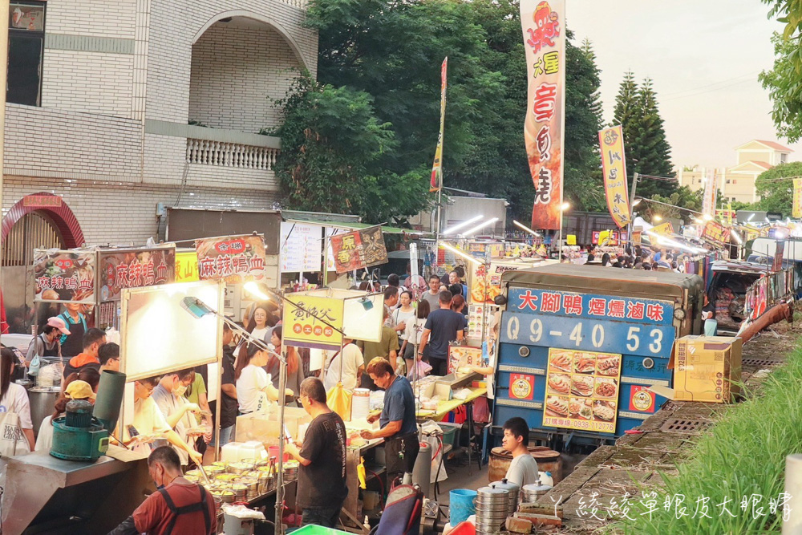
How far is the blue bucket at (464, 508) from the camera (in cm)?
707.0
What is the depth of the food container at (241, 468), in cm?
850.8
